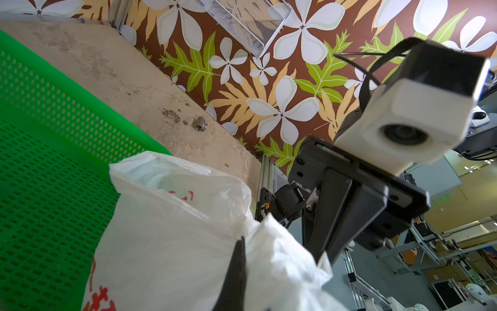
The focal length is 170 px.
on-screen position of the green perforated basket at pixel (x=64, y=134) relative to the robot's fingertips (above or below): above
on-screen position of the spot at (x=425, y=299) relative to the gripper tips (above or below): below
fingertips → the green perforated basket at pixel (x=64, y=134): 37.1 cm
